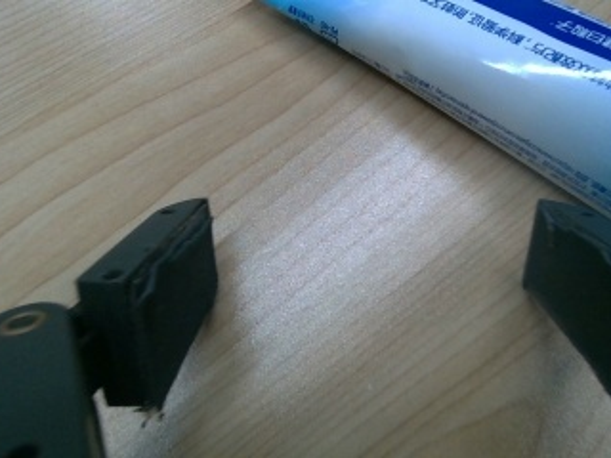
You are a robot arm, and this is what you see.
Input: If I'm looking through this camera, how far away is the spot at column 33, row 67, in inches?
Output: The spot at column 33, row 67 sits about 5.4 in away.
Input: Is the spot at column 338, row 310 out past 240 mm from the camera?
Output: Nope
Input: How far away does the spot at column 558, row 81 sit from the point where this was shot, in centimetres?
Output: The spot at column 558, row 81 sits about 9.0 cm away.
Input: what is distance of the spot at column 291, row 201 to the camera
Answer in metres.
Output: That's 0.114 m.
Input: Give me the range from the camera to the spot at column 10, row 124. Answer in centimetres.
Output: Roughly 12.9 cm from the viewpoint.
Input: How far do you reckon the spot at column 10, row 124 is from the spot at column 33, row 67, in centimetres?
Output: About 2.1 cm apart.
